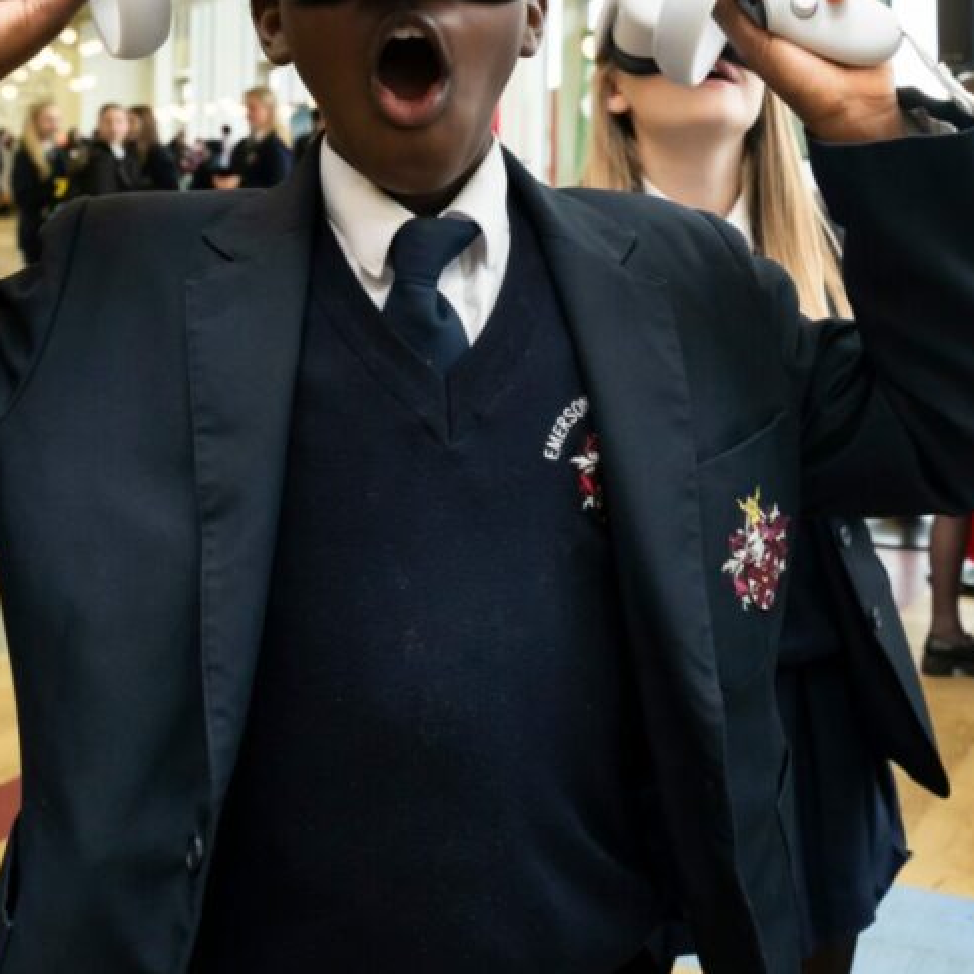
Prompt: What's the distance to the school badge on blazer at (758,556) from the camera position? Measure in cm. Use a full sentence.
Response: The camera is separated from the school badge on blazer at (758,556) by 143.4 cm.

